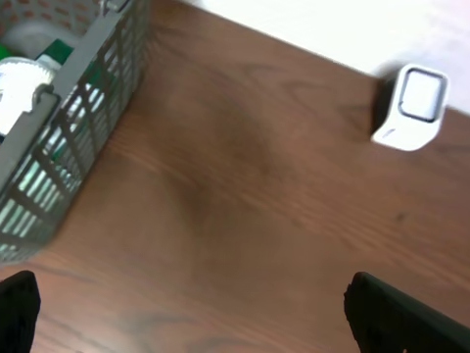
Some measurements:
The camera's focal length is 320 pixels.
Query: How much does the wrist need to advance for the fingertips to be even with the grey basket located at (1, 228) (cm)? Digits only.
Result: 13.1
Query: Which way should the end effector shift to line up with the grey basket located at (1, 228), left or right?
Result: left
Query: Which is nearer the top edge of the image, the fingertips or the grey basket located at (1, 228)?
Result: the grey basket located at (1, 228)
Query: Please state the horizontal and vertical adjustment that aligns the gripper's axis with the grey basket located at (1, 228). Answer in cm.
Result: left by 14.9 / down by 7.2
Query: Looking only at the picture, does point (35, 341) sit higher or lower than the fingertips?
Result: lower
